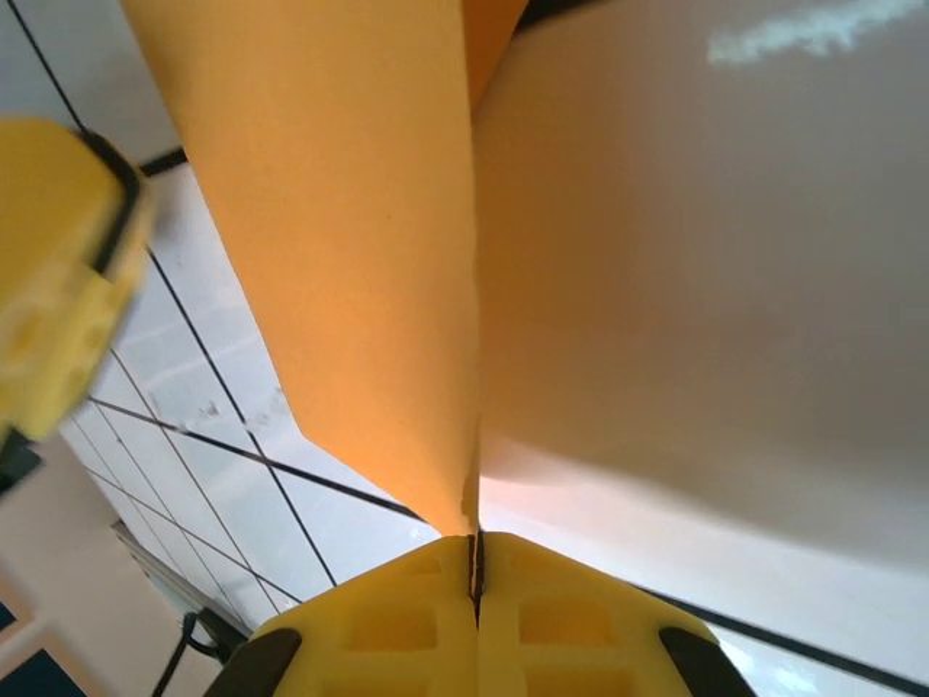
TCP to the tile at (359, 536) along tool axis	0.07m
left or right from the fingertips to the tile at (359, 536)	left
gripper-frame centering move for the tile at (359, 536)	left: 0.04m, down: 0.06m
